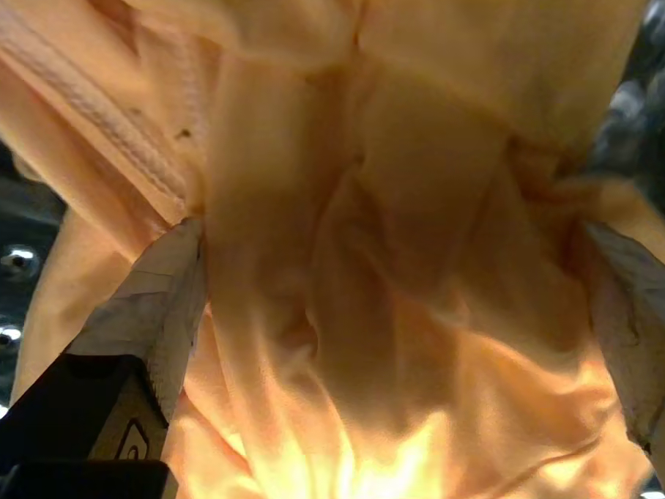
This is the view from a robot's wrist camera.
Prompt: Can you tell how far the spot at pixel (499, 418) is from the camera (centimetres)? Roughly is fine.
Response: 13

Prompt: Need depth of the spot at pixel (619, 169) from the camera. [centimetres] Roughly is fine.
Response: 14

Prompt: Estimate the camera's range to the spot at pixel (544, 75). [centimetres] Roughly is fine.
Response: 13

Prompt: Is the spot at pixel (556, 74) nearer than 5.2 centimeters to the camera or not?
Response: No.

